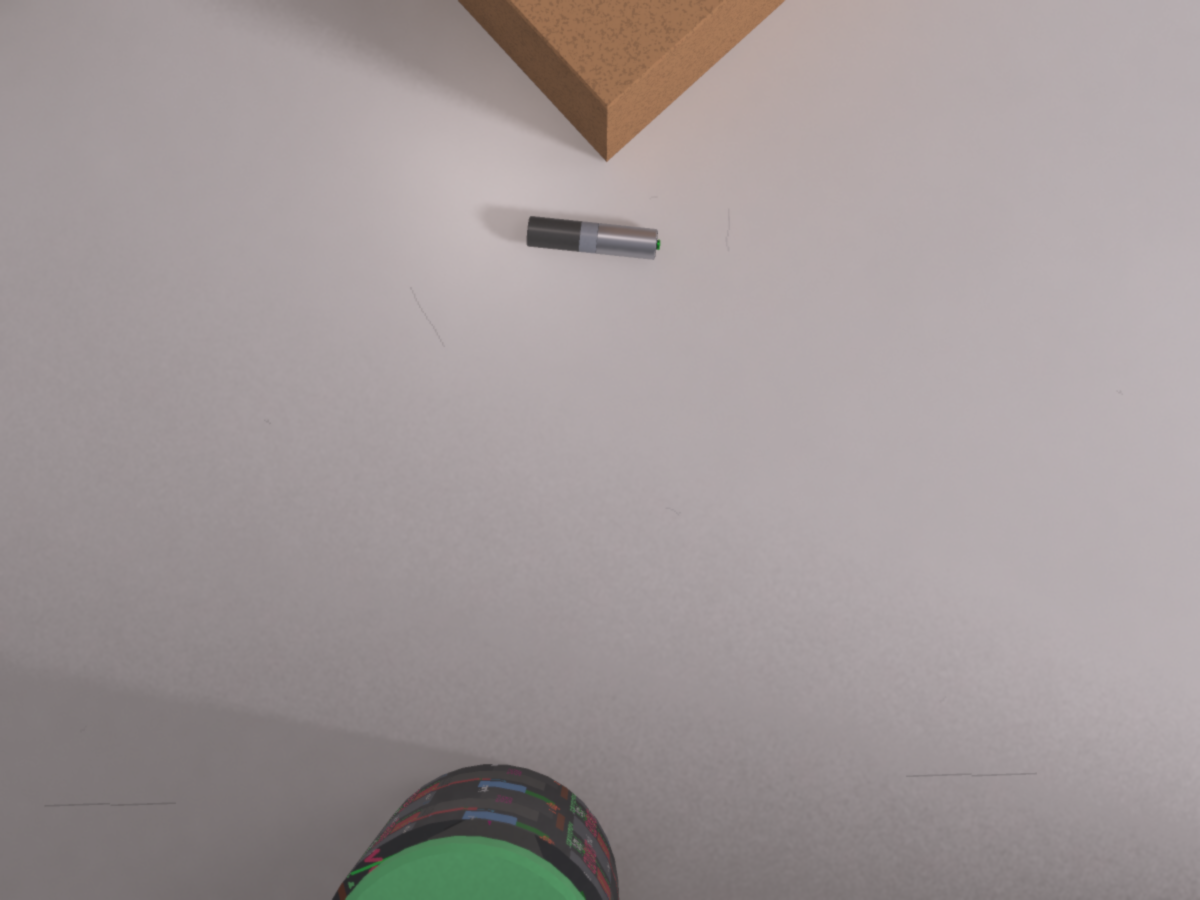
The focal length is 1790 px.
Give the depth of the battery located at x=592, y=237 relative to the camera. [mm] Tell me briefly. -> That's 604 mm.
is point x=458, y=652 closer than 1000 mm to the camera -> Yes
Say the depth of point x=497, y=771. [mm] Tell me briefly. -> About 581 mm from the camera.
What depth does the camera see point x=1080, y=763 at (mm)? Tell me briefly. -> Looks like 605 mm.
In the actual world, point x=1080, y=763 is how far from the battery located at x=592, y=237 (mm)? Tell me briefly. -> Around 243 mm.
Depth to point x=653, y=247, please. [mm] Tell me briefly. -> 604 mm or so.
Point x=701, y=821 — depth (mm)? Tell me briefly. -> That's 604 mm.
